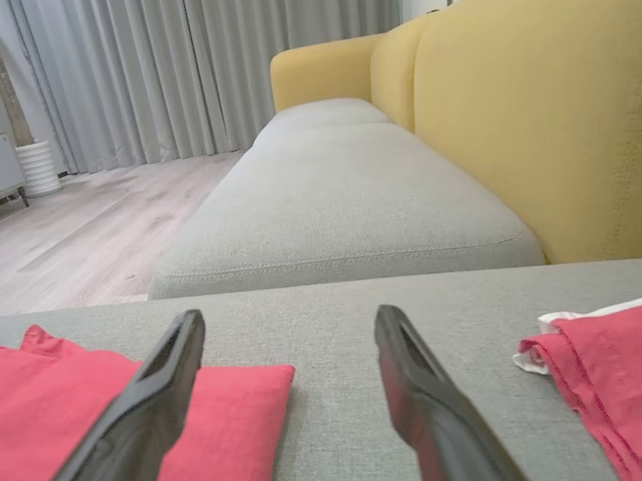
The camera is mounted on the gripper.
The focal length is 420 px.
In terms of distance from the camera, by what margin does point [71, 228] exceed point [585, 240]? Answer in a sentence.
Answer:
The front-to-back separation from point [585, 240] back to point [71, 228] is 1.5 m.
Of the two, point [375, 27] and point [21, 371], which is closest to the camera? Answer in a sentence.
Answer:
Between point [21, 371] and point [375, 27], the nearer to the camera turns out to be point [21, 371].
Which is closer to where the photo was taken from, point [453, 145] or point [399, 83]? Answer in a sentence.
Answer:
Of the two, point [453, 145] and point [399, 83], the one nearest the camera is point [453, 145].
